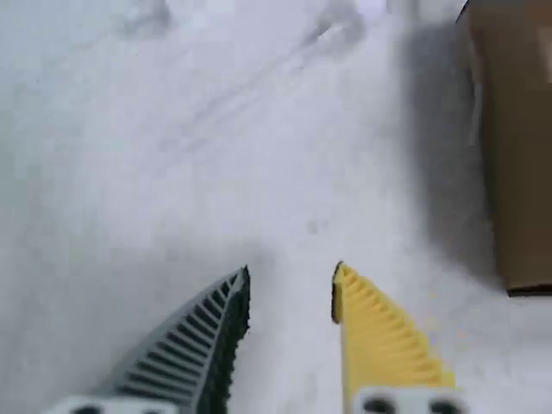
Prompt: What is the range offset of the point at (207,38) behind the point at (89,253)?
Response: 45 mm

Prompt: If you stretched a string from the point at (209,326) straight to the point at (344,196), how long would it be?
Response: 113 mm

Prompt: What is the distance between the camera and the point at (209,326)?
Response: 102 mm

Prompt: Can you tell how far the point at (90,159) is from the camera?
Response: 199 mm

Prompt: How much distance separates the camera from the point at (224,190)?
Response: 192 mm

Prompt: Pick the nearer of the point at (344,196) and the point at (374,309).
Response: The point at (374,309)

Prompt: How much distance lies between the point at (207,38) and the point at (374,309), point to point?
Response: 186 mm

